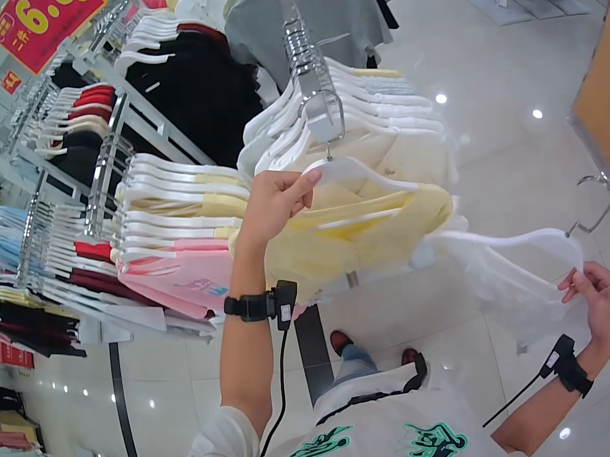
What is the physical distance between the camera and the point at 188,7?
119.2 cm

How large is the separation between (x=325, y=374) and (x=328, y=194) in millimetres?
1064

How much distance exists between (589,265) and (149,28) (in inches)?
43.50

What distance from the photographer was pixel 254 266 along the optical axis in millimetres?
388

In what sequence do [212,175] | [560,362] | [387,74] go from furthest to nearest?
[212,175] > [387,74] > [560,362]

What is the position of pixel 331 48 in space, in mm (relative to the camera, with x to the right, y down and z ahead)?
(71, -491, 722)

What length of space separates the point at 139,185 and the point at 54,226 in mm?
434

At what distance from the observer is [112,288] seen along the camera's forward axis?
27.44 inches

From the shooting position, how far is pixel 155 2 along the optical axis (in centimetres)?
130.2

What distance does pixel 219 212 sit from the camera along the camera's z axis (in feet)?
2.036

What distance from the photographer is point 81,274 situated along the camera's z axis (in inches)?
26.19

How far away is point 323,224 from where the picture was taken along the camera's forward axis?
0.494 meters

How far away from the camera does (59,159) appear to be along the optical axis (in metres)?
0.730

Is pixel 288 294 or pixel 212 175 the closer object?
pixel 288 294

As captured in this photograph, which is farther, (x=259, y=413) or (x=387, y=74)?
(x=387, y=74)

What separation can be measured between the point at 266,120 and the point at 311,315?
1.084 meters

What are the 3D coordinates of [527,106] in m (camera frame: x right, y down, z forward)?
(2.279, -1.190, 2.290)

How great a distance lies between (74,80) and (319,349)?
8.165ft

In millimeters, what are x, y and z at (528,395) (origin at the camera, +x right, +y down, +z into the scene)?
(332, 264, 313)

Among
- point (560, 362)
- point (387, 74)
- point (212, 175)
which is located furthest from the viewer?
point (212, 175)

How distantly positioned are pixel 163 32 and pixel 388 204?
76.2 cm

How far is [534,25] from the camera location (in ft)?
4.560
